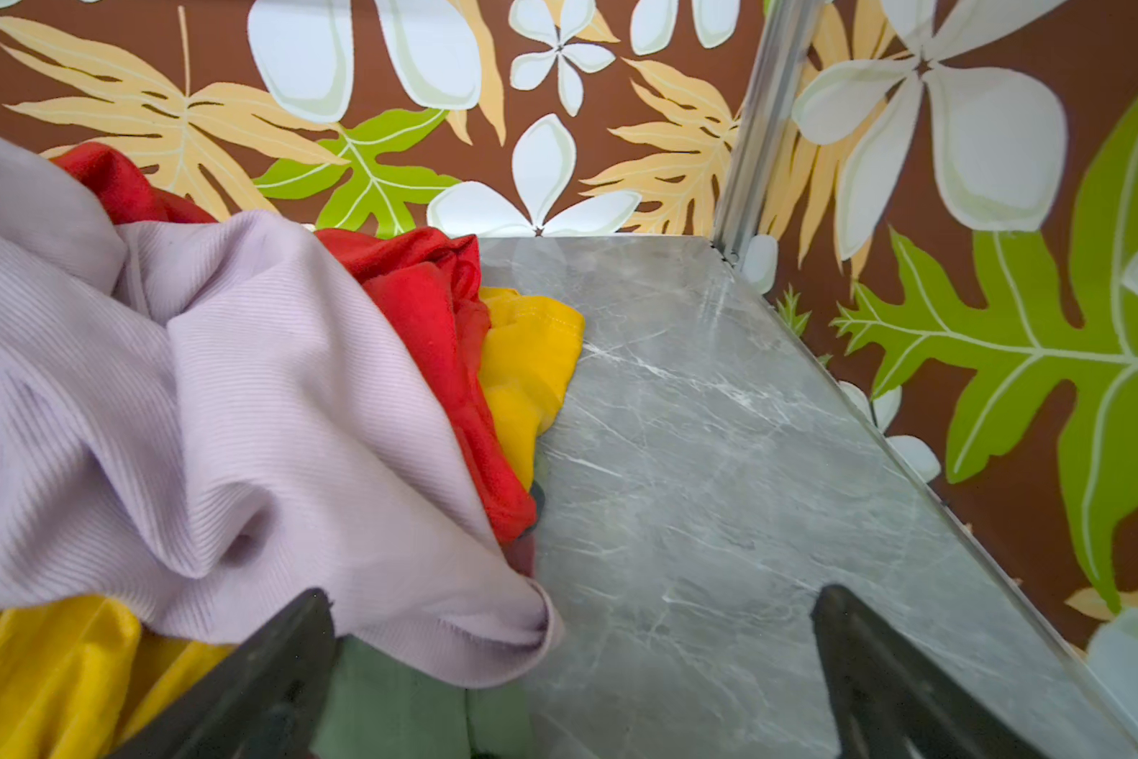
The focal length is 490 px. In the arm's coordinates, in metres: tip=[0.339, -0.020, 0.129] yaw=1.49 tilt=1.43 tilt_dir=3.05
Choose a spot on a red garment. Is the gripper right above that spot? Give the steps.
Red garment: pixel (415, 272)
Going straight down, the gripper lands: below the picture
Error right in the picture ≈ -0.074 m
Error up in the picture ≈ 0.172 m
Picture right, in the arm's axes = (cos(yaw), sin(yaw)) = (cos(1.49), sin(1.49)) = (0.081, 0.997)
Picture up, in the arm's axes = (-sin(yaw), cos(yaw)) = (-0.997, 0.081)
Move = error right × picture right + error up × picture up = -0.074 × (0.081, 0.997) + 0.172 × (-0.997, 0.081) = (-0.177, -0.060) m
New position = tip + move = (0.339, -0.020) + (-0.177, -0.060) = (0.162, -0.080) m
Distance to move = √((-0.177)² + (-0.060)²) = 0.187 m
Lined up (within 0.02 m)? 0.187 ≥ 0.02, so no
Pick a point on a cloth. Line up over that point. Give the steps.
Cloth: pixel (395, 721)
Going straight down, the gripper lands: below the picture
Error right in the picture ≈ -0.050 m
Error up in the picture ≈ 0.014 m
Picture right, in the arm's axes = (cos(yaw), sin(yaw)) = (cos(1.49), sin(1.49)) = (0.081, 0.997)
Picture up, in the arm's axes = (-sin(yaw), cos(yaw)) = (-0.997, 0.081)
Move = error right × picture right + error up × picture up = -0.050 × (0.081, 0.997) + 0.014 × (-0.997, 0.081) = (-0.018, -0.049) m
New position = tip + move = (0.339, -0.020) + (-0.018, -0.049) = (0.321, -0.069) m
Distance to move = √((-0.018)² + (-0.049)²) = 0.052 m
Lined up before moving (within 0.02 m)? 0.052 ≥ 0.02, so no
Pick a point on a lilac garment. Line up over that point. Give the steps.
Lilac garment: pixel (165, 431)
Going straight down, the gripper lands: below the picture
Error right in the picture ≈ -0.111 m
Error up in the picture ≈ 0.050 m
Picture right, in the arm's axes = (cos(yaw), sin(yaw)) = (cos(1.49), sin(1.49)) = (0.081, 0.997)
Picture up, in the arm's axes = (-sin(yaw), cos(yaw)) = (-0.997, 0.081)
Move = error right × picture right + error up × picture up = -0.111 × (0.081, 0.997) + 0.050 × (-0.997, 0.081) = (-0.059, -0.107) m
New position = tip + move = (0.339, -0.020) + (-0.059, -0.107) = (0.280, -0.127) m
Distance to move = √((-0.059)² + (-0.107)²) = 0.122 m
Lined up before moving (within 0.02 m)? 0.122 ≥ 0.02, so no
